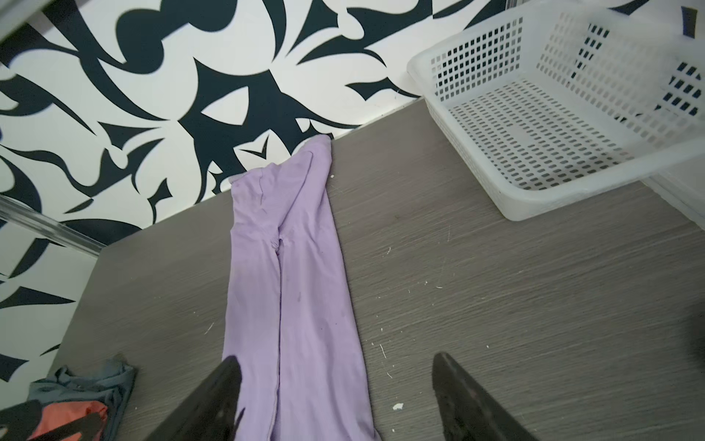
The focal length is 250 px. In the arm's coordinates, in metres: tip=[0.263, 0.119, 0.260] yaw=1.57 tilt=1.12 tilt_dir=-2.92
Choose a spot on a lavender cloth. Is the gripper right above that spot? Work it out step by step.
Lavender cloth: pixel (292, 339)
Going straight down, the gripper lands at: (423, 390)
Gap right in the image ≈ -0.179 m
Gap up in the image ≈ 0.066 m
Image right, in the arm's axes = (cos(yaw), sin(yaw)) = (cos(1.57), sin(1.57)) = (0.001, 1.000)
Image up, in the arm's axes = (-sin(yaw), cos(yaw)) = (-1.000, 0.001)
Move = gap right * image right + gap up * image up = -0.179 * (0.001, 1.000) + 0.066 * (-1.000, 0.001) = (-0.066, -0.179) m
Goal = tip + move = (0.263, 0.119) + (-0.066, -0.179) = (0.197, -0.060) m
Length of the move = sqrt((-0.066)^2 + (-0.179)^2) = 0.191 m
Lined up (within 0.02 m)? 0.191 >= 0.02, so no
